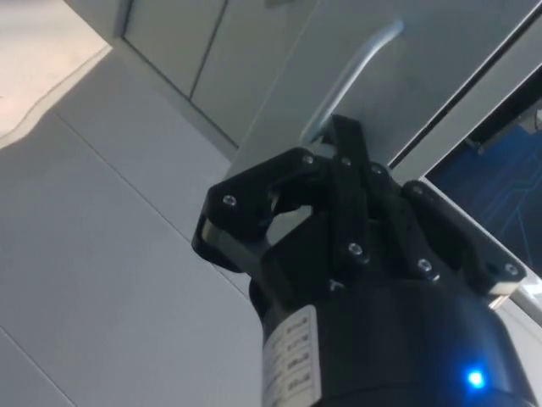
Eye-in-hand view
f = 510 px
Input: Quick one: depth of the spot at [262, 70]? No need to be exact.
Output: 351 mm
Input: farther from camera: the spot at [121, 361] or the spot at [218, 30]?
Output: The spot at [121, 361]
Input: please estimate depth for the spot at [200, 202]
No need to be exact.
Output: 1142 mm
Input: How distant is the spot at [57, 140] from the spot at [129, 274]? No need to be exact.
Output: 337 mm
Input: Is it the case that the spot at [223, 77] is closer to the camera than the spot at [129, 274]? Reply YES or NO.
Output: YES
